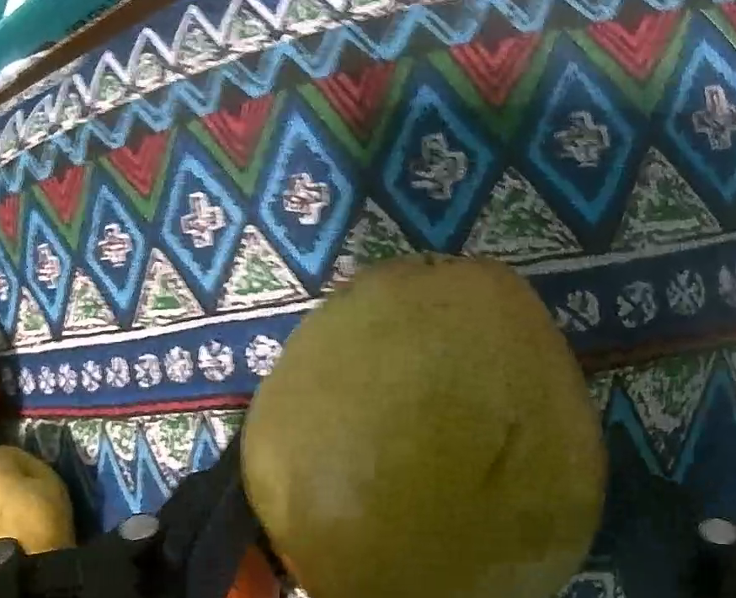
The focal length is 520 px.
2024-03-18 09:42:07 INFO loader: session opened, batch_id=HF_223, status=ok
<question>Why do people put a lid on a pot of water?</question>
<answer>A lid keeps the heat in so the water boils faster.</answer>
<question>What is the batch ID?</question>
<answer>The batch ID is HF_223.</answer>
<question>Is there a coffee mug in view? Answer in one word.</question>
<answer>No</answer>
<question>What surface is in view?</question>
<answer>It is a mostly blue cloth with a geometric pattern of diamonds, triangles and zigzags.</answer>
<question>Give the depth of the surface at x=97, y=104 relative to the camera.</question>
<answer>Its depth is about 146 mm.</answer>
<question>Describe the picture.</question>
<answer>A large yellow-green fruit is seen close up between dark gripper fingers, with a brightly patterned cloth behind it and part of another yellow fruit at the left.</answer>
